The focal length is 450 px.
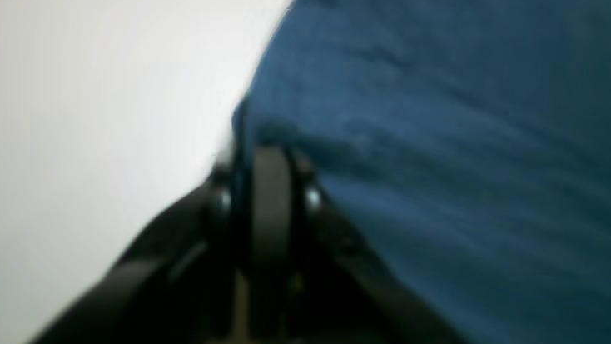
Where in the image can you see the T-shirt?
[525, 152]

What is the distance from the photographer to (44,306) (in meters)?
0.152

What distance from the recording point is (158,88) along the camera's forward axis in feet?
0.658

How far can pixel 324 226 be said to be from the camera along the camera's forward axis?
97 millimetres

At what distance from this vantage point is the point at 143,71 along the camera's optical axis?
20.3 cm

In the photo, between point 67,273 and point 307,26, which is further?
point 307,26

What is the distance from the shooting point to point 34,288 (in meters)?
0.154

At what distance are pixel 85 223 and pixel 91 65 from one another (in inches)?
2.97

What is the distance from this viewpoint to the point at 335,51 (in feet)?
0.705

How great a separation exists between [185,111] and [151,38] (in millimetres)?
42

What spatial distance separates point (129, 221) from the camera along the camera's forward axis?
172 millimetres

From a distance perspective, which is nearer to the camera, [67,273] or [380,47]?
[67,273]

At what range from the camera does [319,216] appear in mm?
99

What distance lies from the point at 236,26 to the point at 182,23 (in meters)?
0.026

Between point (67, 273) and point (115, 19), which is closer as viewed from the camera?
point (67, 273)

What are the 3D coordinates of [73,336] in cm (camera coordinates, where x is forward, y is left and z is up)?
(5.8, 3.2, -2.3)

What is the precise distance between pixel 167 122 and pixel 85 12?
7.1 cm

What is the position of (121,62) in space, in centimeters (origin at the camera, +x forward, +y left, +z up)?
(20.2, 8.4, 5.0)
